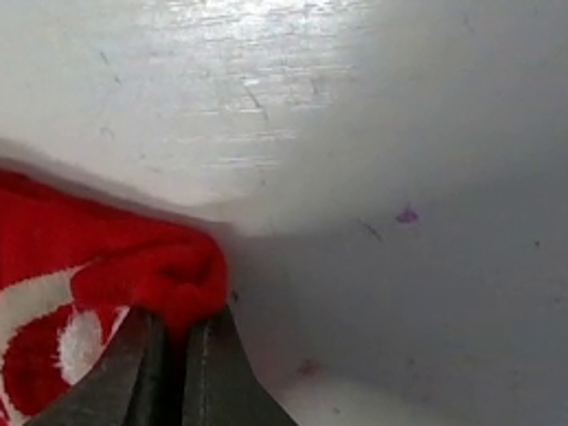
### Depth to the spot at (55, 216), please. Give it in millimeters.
~147 millimeters

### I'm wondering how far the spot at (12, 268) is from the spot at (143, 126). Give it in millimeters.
~42 millimeters

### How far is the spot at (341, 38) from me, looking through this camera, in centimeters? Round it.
~11 centimeters

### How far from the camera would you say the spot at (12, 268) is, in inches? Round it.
~6 inches

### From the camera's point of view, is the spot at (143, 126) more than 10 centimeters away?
yes

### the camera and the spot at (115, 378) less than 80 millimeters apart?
no

